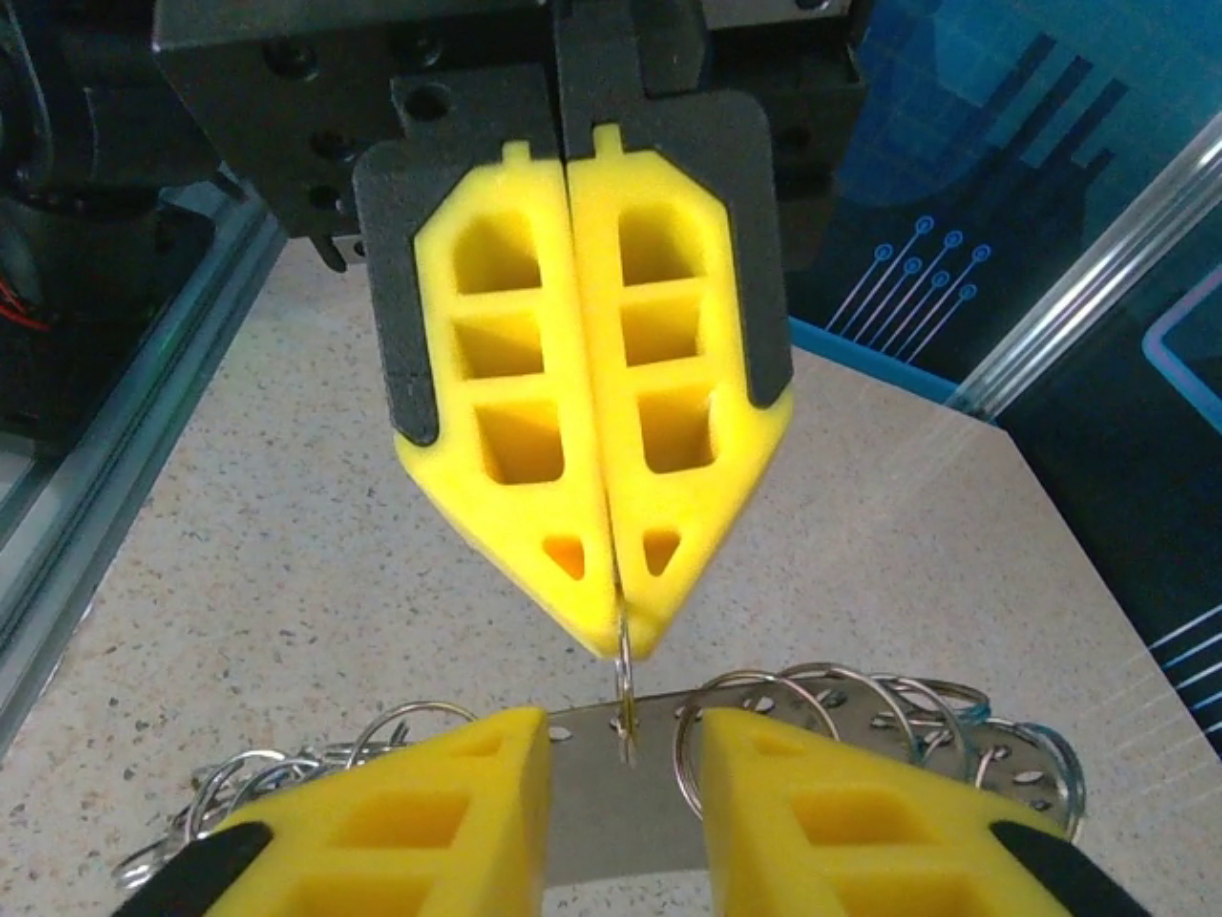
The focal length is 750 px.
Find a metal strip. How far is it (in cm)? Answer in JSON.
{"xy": [1186, 190], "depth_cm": 67.8}
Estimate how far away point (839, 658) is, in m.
0.431
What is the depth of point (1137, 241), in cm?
71.1
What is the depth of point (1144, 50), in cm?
61.8
